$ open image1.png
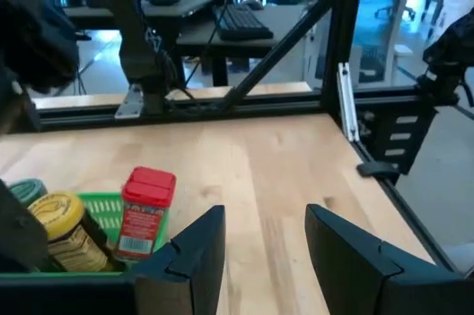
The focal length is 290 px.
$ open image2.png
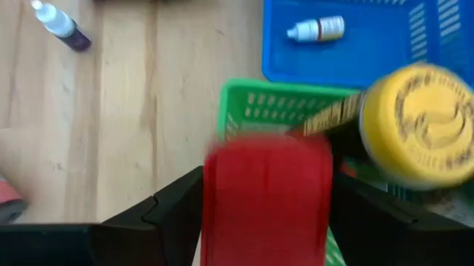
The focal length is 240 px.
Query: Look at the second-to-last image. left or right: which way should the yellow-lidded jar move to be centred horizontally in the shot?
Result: right
